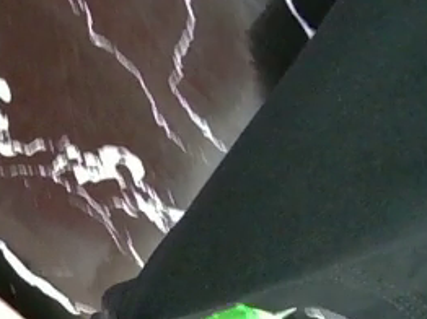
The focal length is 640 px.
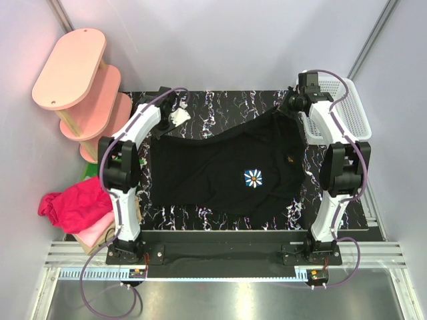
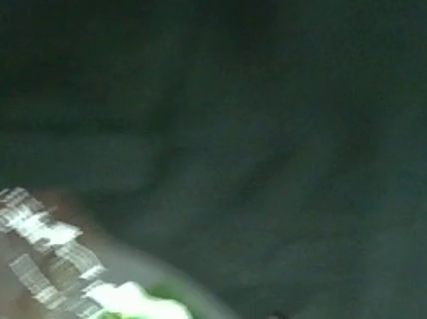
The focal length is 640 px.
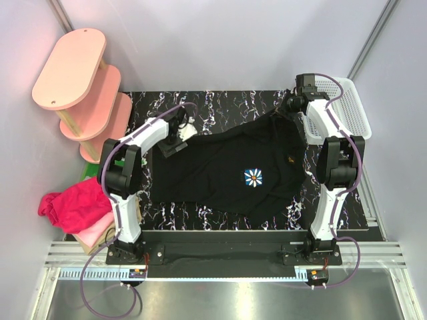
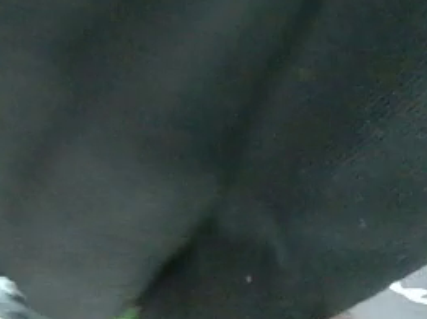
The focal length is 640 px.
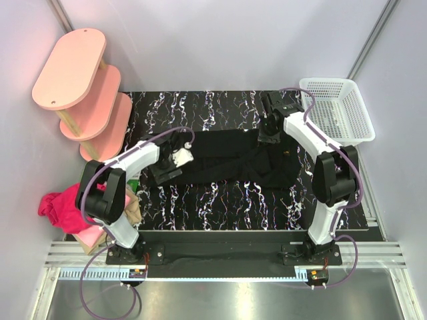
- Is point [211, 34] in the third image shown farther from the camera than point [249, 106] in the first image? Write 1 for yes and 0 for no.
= 0
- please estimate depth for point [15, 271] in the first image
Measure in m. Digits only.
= 0.301
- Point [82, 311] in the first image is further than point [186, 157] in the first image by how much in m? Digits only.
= 0.078
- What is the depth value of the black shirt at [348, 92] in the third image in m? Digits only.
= 0.154
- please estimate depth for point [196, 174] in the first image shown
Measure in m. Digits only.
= 0.230
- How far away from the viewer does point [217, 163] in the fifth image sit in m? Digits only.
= 0.144
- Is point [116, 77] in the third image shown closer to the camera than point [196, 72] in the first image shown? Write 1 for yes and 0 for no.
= 1
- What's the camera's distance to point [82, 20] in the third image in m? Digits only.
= 0.164
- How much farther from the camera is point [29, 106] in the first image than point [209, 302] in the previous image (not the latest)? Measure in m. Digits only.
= 0.079
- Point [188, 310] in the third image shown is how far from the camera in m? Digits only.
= 0.227
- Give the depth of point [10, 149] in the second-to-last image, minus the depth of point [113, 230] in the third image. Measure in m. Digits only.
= -0.053
